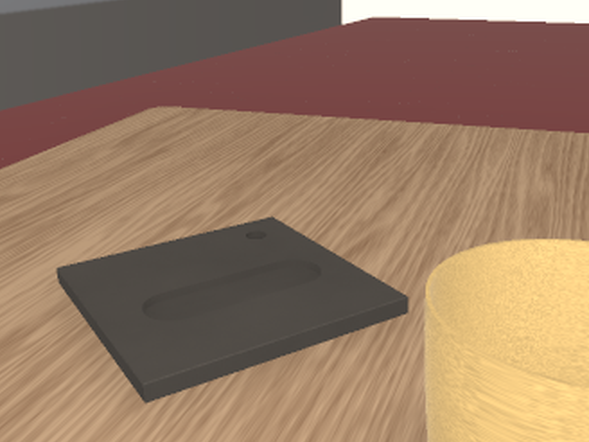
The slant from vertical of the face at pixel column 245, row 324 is 90°.
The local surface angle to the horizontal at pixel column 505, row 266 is 88°.
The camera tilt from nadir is 69°.
